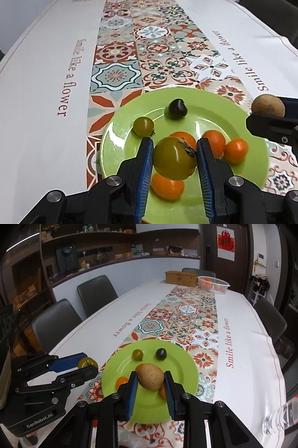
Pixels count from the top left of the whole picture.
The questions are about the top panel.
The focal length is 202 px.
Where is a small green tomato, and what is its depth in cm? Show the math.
Location: (144, 125)
Edges: (132, 129), (154, 125)
Span in the image = √((154 − 132)² + (129 − 125)²) = 22 px
Actual span ≈ 3.0 cm
Depth = focal length × actual span ÷ span in the image = 202 × 3.0 ÷ 22 = 27.5 cm
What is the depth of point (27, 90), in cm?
32.6
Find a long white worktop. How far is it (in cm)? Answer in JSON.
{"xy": [23, 131], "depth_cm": 25.4}
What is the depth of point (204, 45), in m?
0.49
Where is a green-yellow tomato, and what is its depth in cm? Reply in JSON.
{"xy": [175, 157], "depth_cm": 11.0}
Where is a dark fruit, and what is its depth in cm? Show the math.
Location: (176, 109)
Edges: (166, 114), (185, 105)
Span in the image = √((185 − 166)² + (114 − 105)²) = 21 px
Actual span ≈ 3.0 cm
Depth = focal length × actual span ÷ span in the image = 202 × 3.0 ÷ 21 = 28.9 cm
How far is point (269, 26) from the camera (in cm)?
67.6
